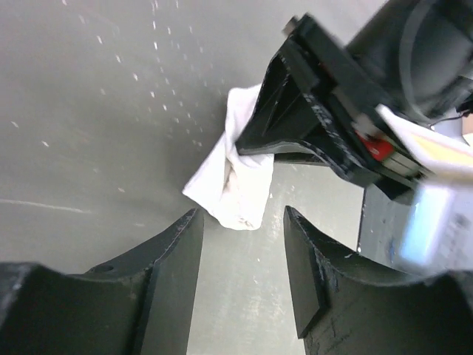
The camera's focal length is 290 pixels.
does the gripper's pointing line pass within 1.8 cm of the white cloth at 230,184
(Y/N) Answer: N
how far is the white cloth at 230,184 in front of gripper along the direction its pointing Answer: about 52 mm
